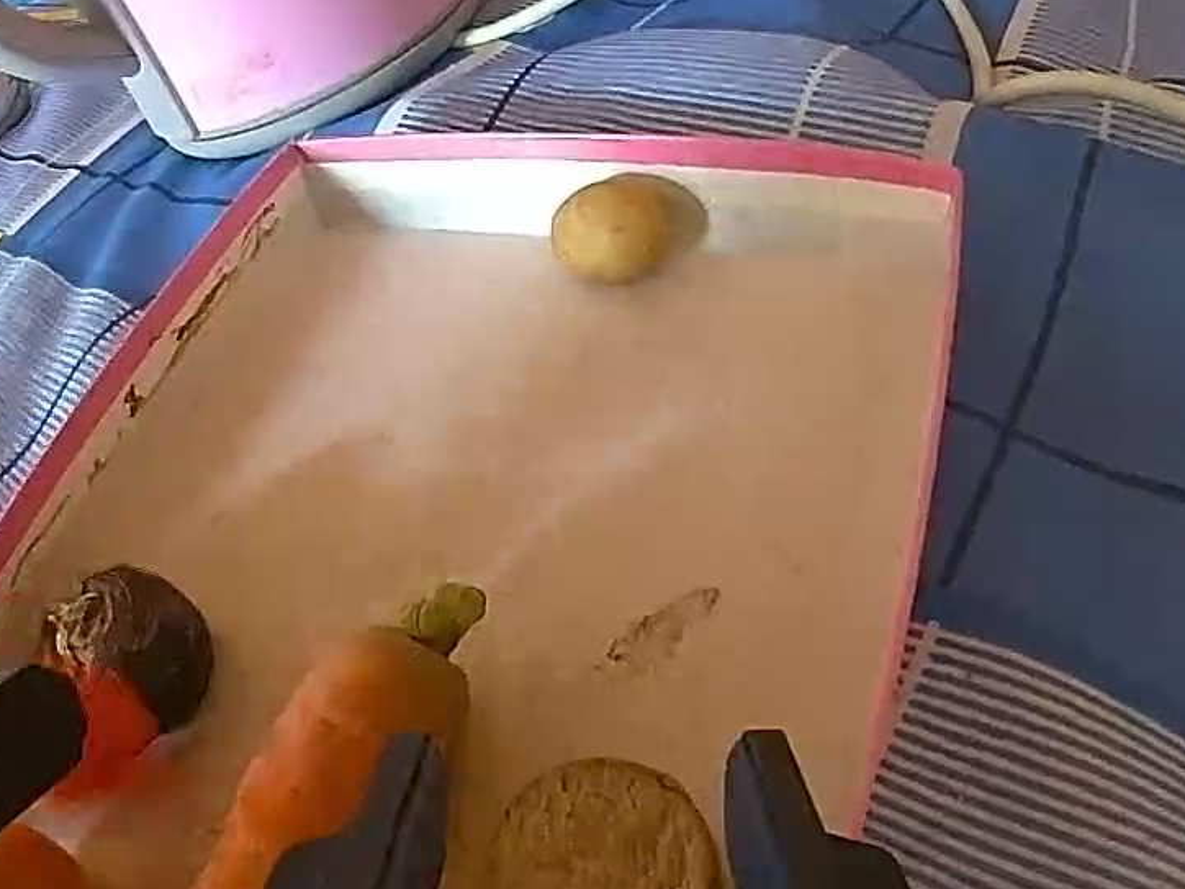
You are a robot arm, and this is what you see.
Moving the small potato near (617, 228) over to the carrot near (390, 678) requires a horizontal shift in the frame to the left.
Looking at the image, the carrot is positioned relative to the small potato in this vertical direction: down.
